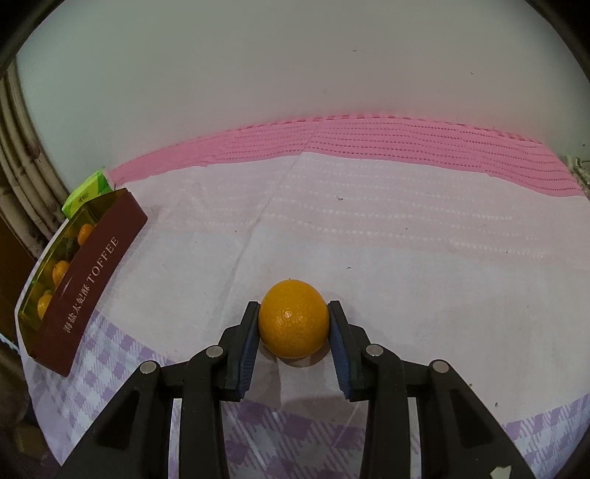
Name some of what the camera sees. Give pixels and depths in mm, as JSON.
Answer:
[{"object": "checked cloth", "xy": [406, 240], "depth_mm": 150}, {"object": "loose orange", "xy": [293, 332], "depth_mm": 95}]

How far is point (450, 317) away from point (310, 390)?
0.297 ft

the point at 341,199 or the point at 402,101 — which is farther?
the point at 402,101

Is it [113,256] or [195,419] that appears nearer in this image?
[195,419]

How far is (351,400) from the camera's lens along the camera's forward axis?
63 mm

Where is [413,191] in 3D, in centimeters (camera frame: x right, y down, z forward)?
(11.0, -5.4, 18.2)

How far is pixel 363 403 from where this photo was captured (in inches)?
3.55

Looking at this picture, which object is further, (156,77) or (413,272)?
(156,77)

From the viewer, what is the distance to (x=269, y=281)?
0.479ft

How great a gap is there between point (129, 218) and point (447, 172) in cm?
36.5

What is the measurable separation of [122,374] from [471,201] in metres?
0.331

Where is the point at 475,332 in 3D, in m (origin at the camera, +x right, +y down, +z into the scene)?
(0.107, 0.048, 0.096)

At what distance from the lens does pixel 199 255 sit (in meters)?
0.181

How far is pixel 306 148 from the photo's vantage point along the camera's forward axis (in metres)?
0.267

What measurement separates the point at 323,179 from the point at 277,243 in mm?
87

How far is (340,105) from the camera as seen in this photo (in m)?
0.319

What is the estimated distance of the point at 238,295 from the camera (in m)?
0.145

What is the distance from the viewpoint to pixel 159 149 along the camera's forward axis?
18.53 inches
